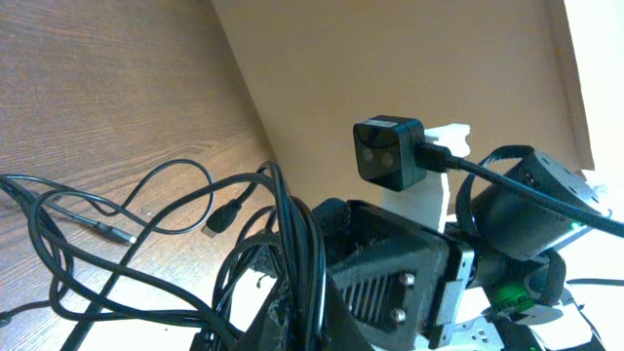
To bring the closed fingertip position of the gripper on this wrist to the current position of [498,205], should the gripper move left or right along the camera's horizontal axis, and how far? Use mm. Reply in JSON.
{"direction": "right", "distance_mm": 123}

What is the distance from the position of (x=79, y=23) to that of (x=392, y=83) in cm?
67.3

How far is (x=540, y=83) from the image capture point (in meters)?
0.780

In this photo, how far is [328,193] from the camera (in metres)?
0.931

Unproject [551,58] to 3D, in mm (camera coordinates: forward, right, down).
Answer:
(762, 581, -287)

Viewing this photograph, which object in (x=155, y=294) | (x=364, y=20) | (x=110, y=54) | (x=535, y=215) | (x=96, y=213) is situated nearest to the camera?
(x=535, y=215)

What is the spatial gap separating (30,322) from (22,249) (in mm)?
53

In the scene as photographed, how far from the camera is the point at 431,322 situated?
0.544 feet

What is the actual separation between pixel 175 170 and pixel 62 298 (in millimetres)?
227

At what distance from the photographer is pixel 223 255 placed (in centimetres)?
49.5

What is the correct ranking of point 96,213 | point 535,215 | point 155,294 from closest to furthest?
point 535,215, point 96,213, point 155,294

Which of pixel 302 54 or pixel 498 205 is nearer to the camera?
pixel 498 205

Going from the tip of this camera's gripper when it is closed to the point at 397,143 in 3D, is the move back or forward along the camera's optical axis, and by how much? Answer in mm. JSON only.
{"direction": "forward", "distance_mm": 85}

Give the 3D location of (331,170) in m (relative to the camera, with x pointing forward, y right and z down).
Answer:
(0.914, 0.056, -0.017)

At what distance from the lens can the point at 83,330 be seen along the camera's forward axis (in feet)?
0.830

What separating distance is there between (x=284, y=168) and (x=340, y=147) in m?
0.176

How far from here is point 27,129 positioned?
26.8 cm

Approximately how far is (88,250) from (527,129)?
0.946 meters

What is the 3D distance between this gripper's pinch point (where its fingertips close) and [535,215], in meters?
0.168

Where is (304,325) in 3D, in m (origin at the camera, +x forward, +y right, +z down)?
(0.066, -0.002, 0.031)

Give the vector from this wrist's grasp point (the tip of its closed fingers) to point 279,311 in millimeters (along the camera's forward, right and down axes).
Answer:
(-27, -6, -4)

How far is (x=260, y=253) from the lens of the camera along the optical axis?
183mm

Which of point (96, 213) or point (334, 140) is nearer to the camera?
point (96, 213)

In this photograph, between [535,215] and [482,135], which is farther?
[482,135]

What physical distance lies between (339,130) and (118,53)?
576 mm

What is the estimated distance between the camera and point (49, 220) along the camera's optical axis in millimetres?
259

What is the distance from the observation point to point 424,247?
156 mm
